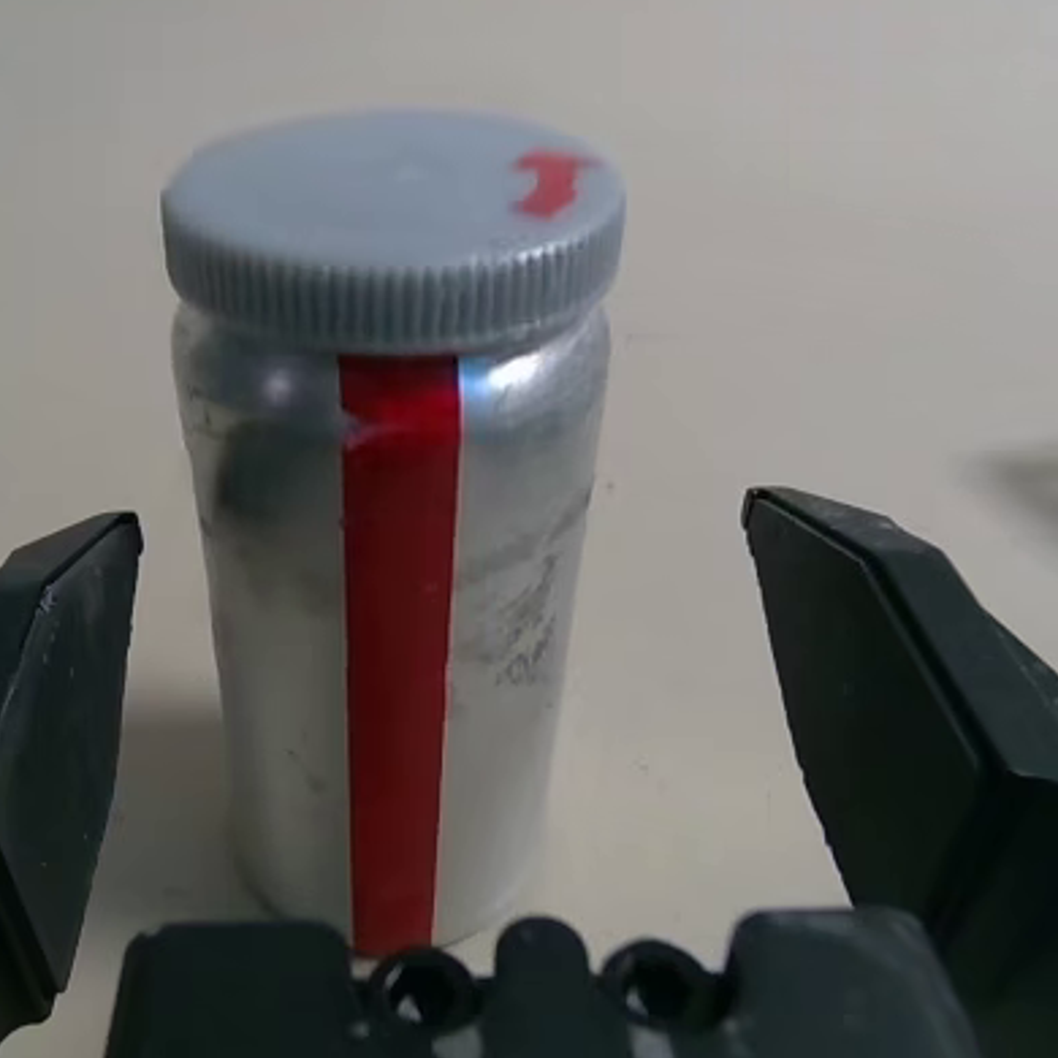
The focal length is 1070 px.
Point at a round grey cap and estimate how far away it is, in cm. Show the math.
Pixel: (375, 210)
Edges: (164, 233), (619, 233)
Apparent size = 619 - 164 = 455 px
Actual size: about 4.4 cm
Depth = focal length * actual size / apparent size = 1070 * 4.4 / 455 = 10.3 cm
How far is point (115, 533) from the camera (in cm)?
11.7
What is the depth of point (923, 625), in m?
0.091
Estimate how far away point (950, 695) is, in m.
0.084
